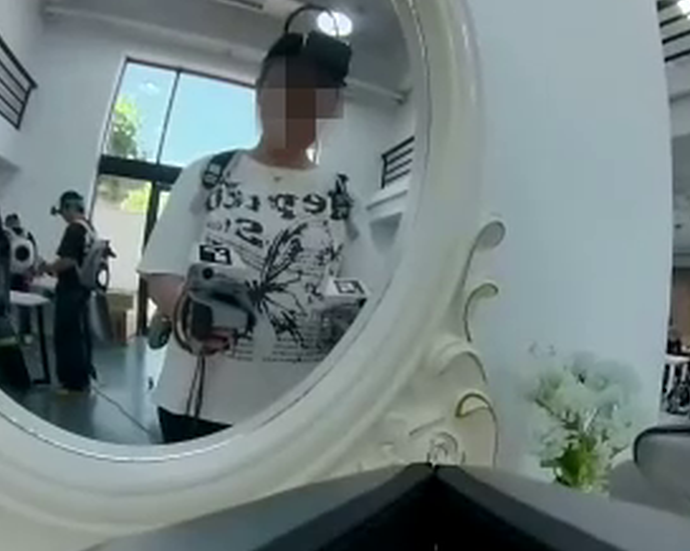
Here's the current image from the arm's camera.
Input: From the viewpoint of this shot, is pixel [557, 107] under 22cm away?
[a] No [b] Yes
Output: a
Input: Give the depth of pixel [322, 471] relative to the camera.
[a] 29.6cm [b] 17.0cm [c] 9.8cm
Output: a
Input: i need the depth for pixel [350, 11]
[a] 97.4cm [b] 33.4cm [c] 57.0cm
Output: b
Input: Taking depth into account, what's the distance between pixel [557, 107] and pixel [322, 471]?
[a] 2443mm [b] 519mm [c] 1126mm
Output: b
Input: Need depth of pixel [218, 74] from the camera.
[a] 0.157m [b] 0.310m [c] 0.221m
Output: b
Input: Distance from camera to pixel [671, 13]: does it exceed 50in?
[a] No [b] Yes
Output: b
